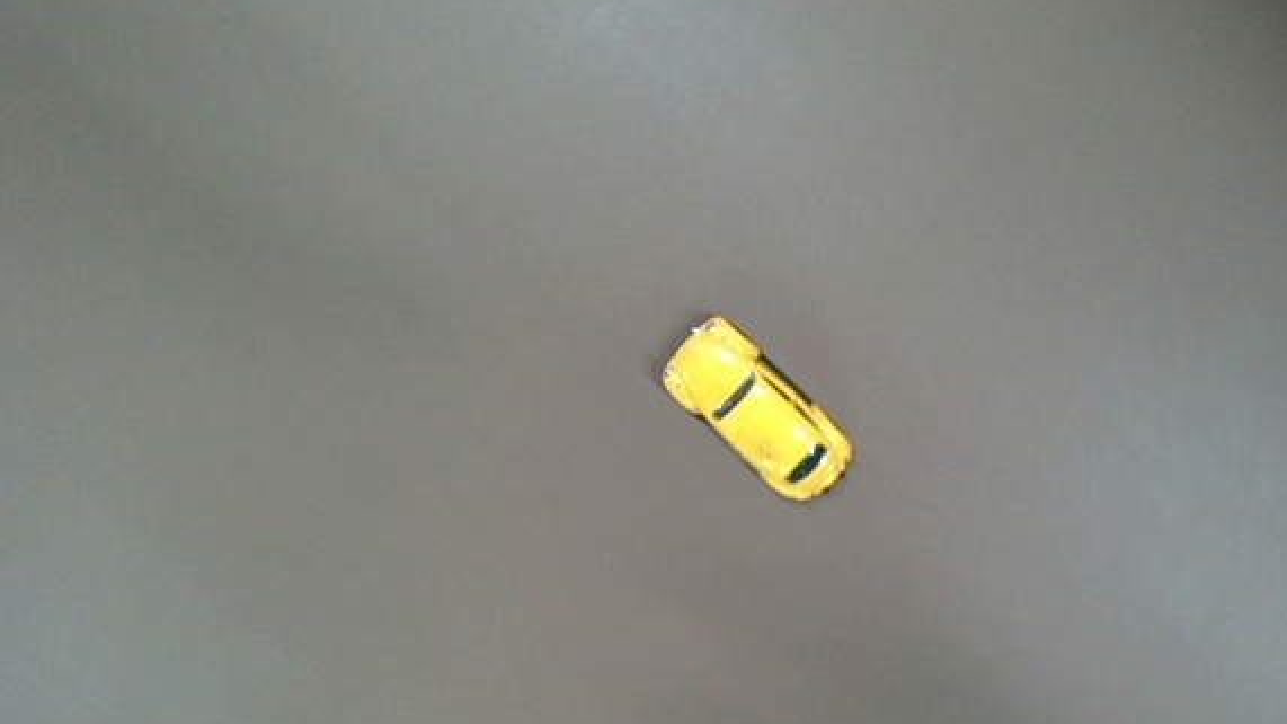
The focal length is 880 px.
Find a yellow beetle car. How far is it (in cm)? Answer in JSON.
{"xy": [760, 409], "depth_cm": 43.1}
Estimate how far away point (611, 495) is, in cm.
48.4
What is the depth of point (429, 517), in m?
0.492
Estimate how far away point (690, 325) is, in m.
0.461
